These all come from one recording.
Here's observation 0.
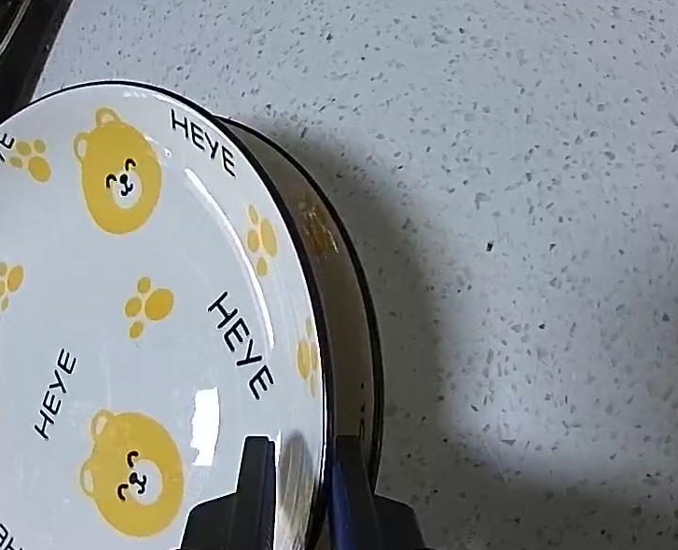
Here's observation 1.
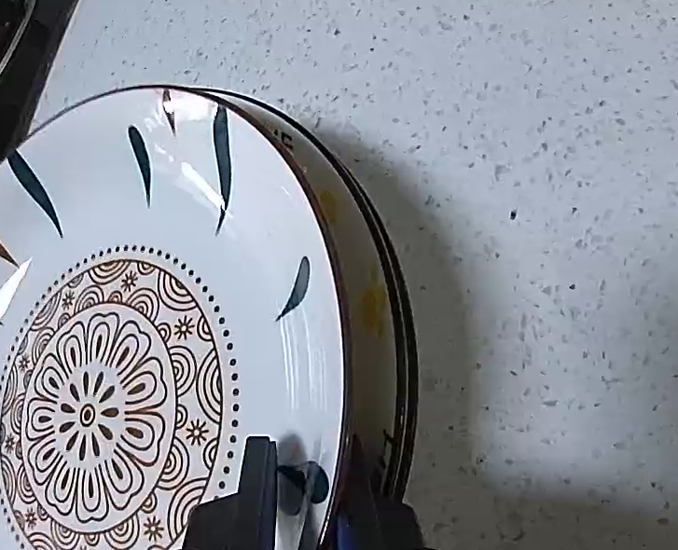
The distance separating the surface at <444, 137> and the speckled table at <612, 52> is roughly 6.9 cm.
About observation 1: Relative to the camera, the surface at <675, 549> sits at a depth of 11.6 cm.
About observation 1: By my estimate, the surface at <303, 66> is 21.8 cm from the camera.
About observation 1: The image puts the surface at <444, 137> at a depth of 18.4 cm.
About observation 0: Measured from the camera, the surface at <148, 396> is 17.4 cm away.
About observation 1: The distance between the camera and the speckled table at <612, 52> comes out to 17.1 cm.
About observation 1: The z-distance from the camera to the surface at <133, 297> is 19.0 cm.
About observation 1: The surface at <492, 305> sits 15.9 cm from the camera.
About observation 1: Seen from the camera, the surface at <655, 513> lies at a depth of 12.1 cm.
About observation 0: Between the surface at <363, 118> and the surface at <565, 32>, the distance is 8.0 cm.
